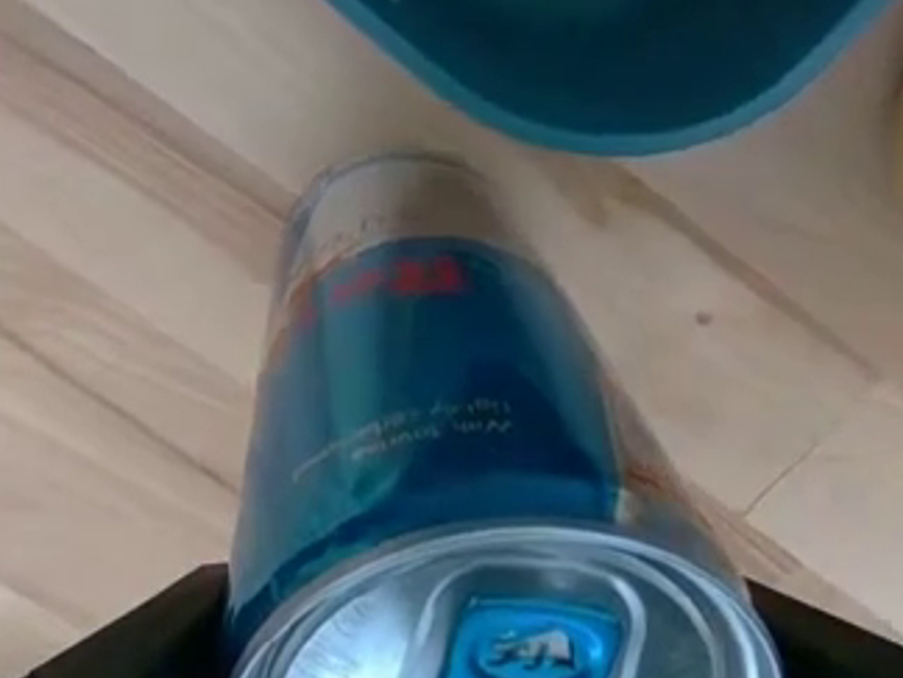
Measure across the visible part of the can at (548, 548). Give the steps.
Physical size ~ 4.6 cm
Opposite edges: (237, 526), (726, 562)
Apparent size = sqrt((726 - 237)**2 + (562 - 526)**2) = 490 px
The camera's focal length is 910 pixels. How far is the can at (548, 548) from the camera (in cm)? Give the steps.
Depth = focal length * physical size / apparent size = 910 * 4.6 / 490 = 8.5 cm
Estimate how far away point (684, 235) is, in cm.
20.0
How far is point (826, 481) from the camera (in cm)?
22.1
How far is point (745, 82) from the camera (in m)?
0.119
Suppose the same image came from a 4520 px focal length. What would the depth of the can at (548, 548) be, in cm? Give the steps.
Depth = focal length * physical size / apparent size = 4520 * 4.6 / 490 = 42.4 cm
